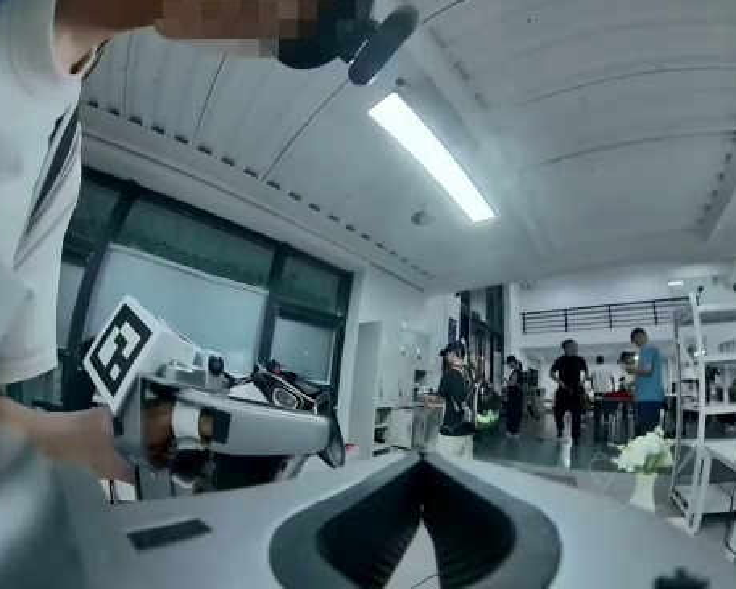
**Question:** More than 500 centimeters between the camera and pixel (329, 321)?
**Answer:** no

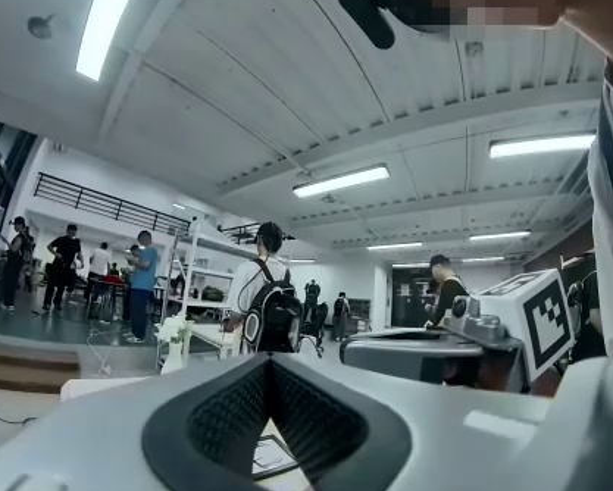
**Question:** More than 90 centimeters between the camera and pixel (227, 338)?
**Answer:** yes

